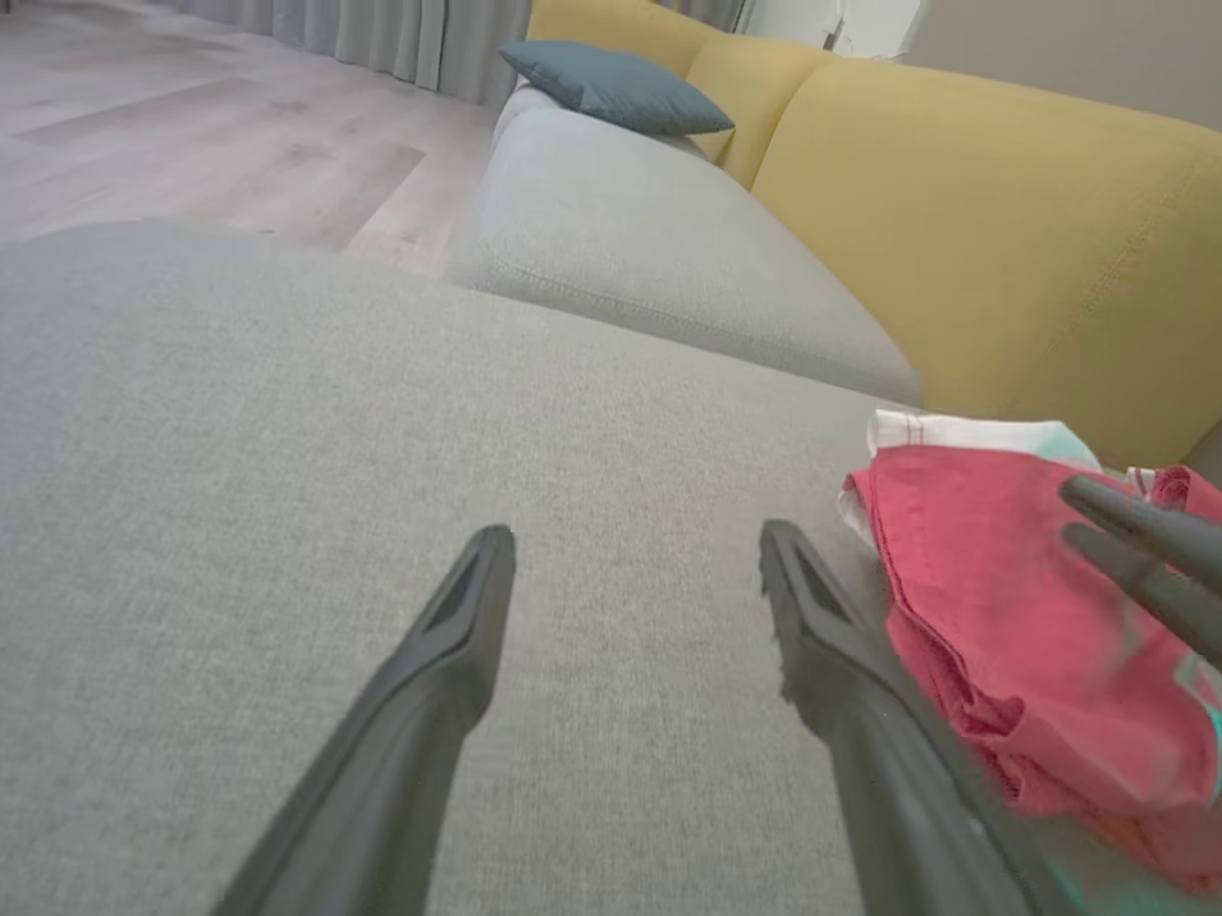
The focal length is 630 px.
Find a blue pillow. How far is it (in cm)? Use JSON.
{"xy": [608, 85], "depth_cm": 150.7}
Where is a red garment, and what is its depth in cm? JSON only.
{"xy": [1051, 669], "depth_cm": 21.9}
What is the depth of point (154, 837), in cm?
14.0
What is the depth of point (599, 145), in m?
1.12
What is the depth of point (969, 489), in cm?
24.6
